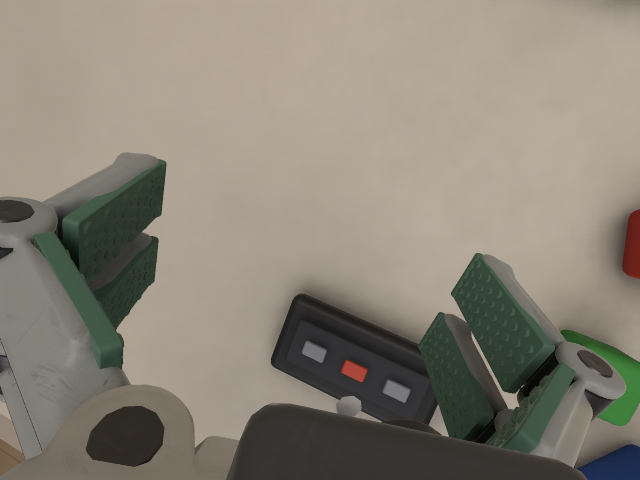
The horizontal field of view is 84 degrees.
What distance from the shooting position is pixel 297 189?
0.356m

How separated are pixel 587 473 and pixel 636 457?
1.51 inches

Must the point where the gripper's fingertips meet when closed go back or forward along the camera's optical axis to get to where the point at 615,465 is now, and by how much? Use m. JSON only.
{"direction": "forward", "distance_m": 0.150}

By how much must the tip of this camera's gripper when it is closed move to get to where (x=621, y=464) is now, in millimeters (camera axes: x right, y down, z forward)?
(244, 169, 148)

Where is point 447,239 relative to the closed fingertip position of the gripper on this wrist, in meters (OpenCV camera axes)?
(0.120, -0.010, 0.189)

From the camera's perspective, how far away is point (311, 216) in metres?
0.354

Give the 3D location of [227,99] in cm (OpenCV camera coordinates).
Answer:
(-9.6, -14.6, 36.9)

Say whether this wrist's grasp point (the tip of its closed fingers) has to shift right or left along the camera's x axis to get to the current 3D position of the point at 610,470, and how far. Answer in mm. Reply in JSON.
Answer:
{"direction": "right", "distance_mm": 236}

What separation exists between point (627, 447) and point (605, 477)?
33 mm

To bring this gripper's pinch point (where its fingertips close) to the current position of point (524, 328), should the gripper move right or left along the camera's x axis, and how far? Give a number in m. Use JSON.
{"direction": "right", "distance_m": 0.061}

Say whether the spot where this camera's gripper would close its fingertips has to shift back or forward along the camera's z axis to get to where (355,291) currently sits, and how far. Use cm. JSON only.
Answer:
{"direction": "forward", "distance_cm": 21.2}

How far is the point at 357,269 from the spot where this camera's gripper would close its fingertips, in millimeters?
215

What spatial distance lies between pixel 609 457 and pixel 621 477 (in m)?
0.022

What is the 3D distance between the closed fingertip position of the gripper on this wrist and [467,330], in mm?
66

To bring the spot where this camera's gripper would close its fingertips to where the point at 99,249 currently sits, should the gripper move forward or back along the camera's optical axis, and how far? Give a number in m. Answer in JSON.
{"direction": "back", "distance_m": 0.047}

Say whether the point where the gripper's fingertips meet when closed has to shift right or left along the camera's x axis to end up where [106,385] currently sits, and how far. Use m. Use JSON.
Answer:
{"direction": "left", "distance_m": 0.029}

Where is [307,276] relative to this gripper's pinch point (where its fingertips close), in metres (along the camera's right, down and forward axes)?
(-0.009, 0.027, 0.223)

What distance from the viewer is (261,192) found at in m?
0.365

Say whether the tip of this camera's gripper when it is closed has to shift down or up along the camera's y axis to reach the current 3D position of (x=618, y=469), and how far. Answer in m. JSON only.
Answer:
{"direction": "down", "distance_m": 0.172}

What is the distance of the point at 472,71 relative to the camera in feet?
1.025
